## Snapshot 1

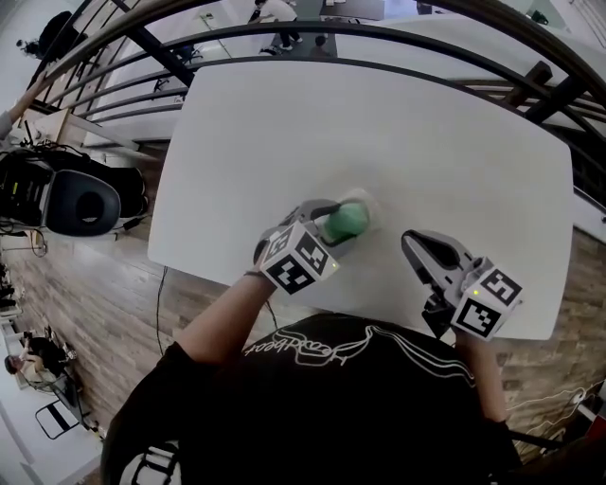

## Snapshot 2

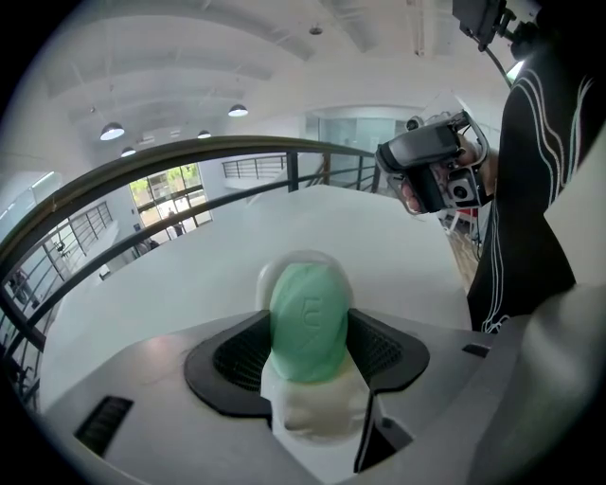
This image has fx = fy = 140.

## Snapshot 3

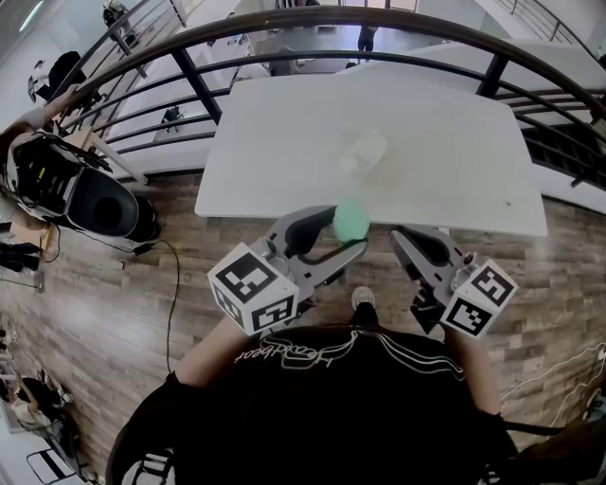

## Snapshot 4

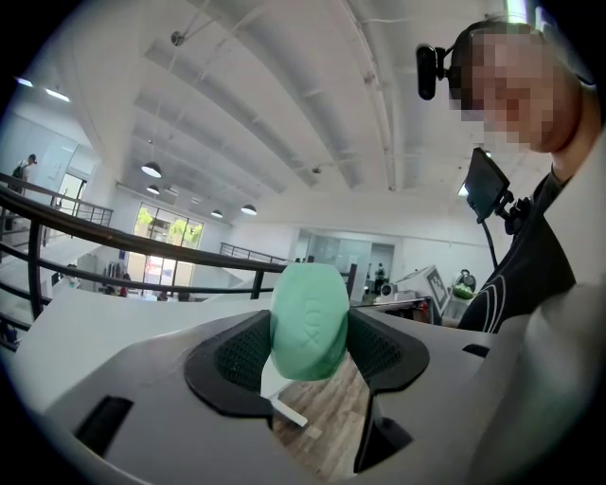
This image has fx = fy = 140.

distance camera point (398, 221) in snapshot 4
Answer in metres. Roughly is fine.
I'd estimate 3.6 m.

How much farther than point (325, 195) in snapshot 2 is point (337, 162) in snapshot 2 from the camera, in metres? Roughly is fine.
Roughly 4.4 m.

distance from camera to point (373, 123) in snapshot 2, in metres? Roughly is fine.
The depth is 4.0 m.

